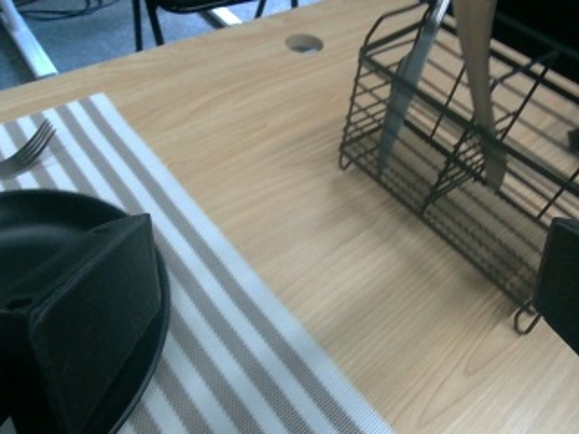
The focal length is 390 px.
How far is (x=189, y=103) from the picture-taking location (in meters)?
0.418

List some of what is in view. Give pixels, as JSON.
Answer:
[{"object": "caddy", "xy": [471, 152]}, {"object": "knife", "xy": [409, 75]}]

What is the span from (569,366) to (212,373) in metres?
0.244

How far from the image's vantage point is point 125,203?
1.089 ft

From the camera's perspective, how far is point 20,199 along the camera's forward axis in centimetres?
29.1

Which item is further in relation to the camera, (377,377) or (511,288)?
(511,288)

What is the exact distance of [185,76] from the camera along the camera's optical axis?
0.448 metres

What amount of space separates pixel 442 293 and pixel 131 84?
379mm

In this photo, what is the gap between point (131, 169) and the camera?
35.6cm

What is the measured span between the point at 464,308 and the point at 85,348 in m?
0.279

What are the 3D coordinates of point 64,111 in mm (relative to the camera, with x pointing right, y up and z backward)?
(-222, 105, -399)

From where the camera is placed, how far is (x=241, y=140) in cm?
38.8

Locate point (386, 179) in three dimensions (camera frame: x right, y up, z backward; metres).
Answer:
(0.092, 0.035, -0.366)

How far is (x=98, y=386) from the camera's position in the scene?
68 mm

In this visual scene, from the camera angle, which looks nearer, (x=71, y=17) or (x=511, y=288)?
(x=511, y=288)

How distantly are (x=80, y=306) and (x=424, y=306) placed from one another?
0.265 meters

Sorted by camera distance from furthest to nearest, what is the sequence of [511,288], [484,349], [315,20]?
1. [315,20]
2. [511,288]
3. [484,349]

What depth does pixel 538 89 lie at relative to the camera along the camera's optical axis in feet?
1.566
